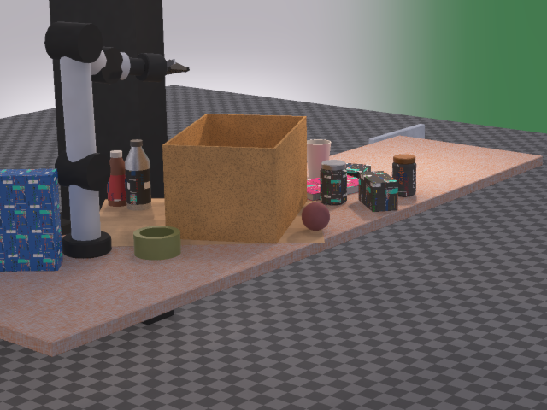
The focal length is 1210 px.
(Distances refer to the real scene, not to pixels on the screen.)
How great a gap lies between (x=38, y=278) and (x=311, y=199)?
2.758 feet

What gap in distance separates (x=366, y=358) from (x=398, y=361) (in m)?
0.107

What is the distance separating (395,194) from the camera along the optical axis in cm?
298.7

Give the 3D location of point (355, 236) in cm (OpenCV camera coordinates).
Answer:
(19.3, 7.4, 286.6)

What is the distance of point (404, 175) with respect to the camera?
122.08 inches

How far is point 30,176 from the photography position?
8.247ft

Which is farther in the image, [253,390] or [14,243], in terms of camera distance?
[253,390]

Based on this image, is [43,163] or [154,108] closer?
[154,108]

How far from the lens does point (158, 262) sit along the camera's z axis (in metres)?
2.615

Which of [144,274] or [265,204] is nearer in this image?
[144,274]

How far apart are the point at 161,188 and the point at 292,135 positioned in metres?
1.411

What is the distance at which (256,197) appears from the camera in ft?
8.911

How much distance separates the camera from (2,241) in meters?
2.551

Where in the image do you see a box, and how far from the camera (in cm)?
(378,190), 297.5 cm

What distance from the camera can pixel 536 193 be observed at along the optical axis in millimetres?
5965

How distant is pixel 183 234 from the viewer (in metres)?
2.776

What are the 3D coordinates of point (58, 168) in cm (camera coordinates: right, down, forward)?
(-46.6, -7.9, 263.0)

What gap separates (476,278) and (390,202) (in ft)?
5.964

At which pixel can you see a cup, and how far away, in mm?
[317, 155], 3274 mm
